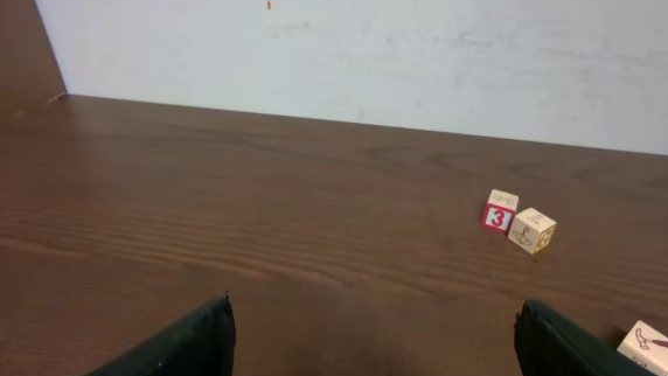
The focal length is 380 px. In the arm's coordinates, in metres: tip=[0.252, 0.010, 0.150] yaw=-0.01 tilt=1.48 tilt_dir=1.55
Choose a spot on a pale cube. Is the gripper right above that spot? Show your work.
Pale cube: pixel (652, 349)
Going straight down, the gripper lands: below the image
Error right in the image ≈ 0.200 m
Error up in the image ≈ 0.094 m
Image right, in the arm's axes = (cos(yaw), sin(yaw)) = (cos(-0.01), sin(-0.01)) = (1.000, -0.010)
Image up, in the arm's axes = (-sin(yaw), cos(yaw)) = (0.010, 1.000)
Move = error right × image right + error up × image up = 0.200 × (1.000, -0.010) + 0.094 × (0.010, 1.000) = (0.201, 0.092) m
New position = tip + move = (0.252, 0.010) + (0.201, 0.092) = (0.453, 0.102) m
Length of the move = √(0.201² + 0.092²) = 0.221 m
Lined up (within 0.02 m)? 0.221 ≥ 0.02, so no
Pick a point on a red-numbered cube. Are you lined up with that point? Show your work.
Red-numbered cube: pixel (500, 210)
Going straight down, the gripper lands: below the image
Error right in the image ≈ 0.141 m
Error up in the image ≈ 0.255 m
Image right, in the arm's axes = (cos(yaw), sin(yaw)) = (cos(-0.01), sin(-0.01)) = (1.000, -0.010)
Image up, in the arm's axes = (-sin(yaw), cos(yaw)) = (0.010, 1.000)
Move = error right × image right + error up × image up = 0.141 × (1.000, -0.010) + 0.255 × (0.010, 1.000) = (0.144, 0.254) m
New position = tip + move = (0.252, 0.010) + (0.144, 0.254) = (0.396, 0.264) m
Length of the move = √(0.144² + 0.254²) = 0.292 m
Lined up (within 0.02 m)? 0.292 ≥ 0.02, so no
